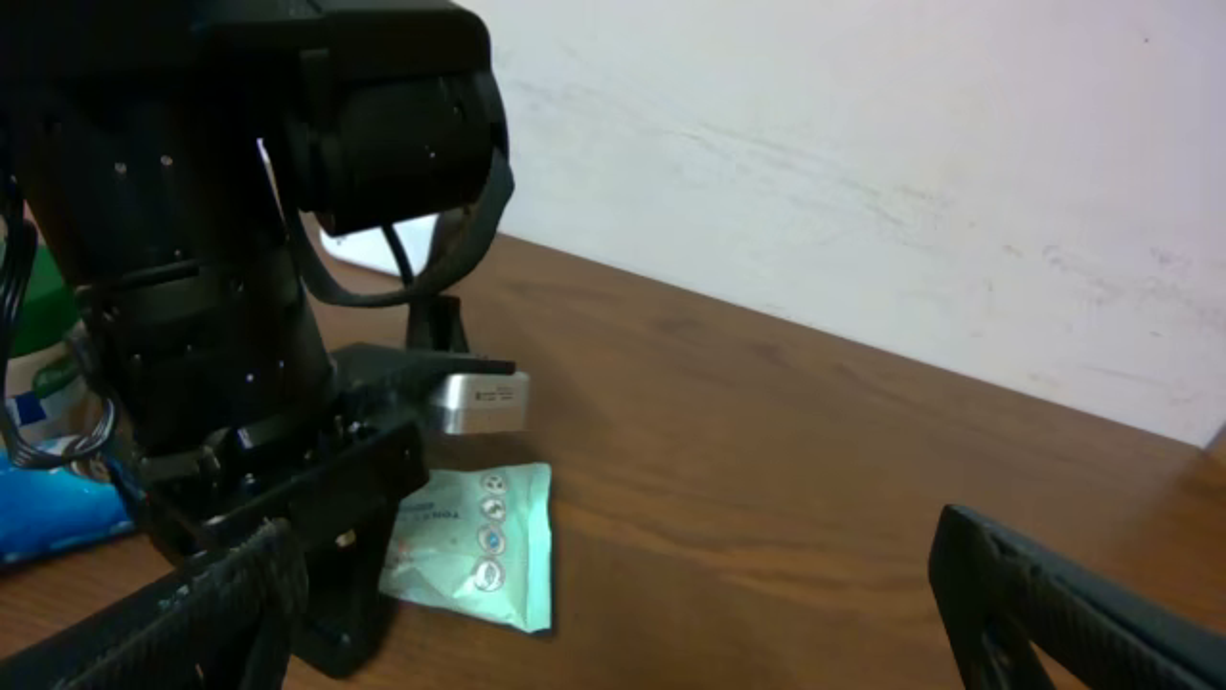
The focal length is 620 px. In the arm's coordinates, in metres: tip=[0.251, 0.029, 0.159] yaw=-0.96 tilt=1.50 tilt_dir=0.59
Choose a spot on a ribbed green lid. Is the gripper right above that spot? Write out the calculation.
Ribbed green lid: pixel (48, 307)
Where the gripper would land: below the image
Error right in the image ≈ -0.213 m
Error up in the image ≈ 0.158 m
Image right, in the arm's axes = (cos(yaw), sin(yaw)) = (cos(-0.96), sin(-0.96)) = (0.574, -0.819)
Image up, in the arm's axes = (-sin(yaw), cos(yaw)) = (0.819, 0.574)
Move = error right * image right + error up * image up = -0.213 * (0.574, -0.819) + 0.158 * (0.819, 0.574) = (0.007, 0.265) m
Goal = tip + move = (0.251, 0.029) + (0.007, 0.265) = (0.258, 0.294) m
Length of the move = sqrt(0.007^2 + 0.265^2) = 0.265 m
Lined up (within 0.02 m)? 0.265 >= 0.02, so no
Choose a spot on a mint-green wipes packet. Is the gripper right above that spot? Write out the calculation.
Mint-green wipes packet: pixel (470, 545)
Where the gripper would land: below the image
Error right in the image ≈ -0.028 m
Error up in the image ≈ 0.121 m
Image right, in the arm's axes = (cos(yaw), sin(yaw)) = (cos(-0.96), sin(-0.96)) = (0.574, -0.819)
Image up, in the arm's axes = (-sin(yaw), cos(yaw)) = (0.819, 0.574)
Move = error right * image right + error up * image up = -0.028 * (0.574, -0.819) + 0.121 * (0.819, 0.574) = (0.083, 0.092) m
Goal = tip + move = (0.251, 0.029) + (0.083, 0.092) = (0.334, 0.121) m
Length of the move = sqrt(0.083^2 + 0.092^2) = 0.124 m
Lined up (within 0.02 m)? 0.124 >= 0.02, so no
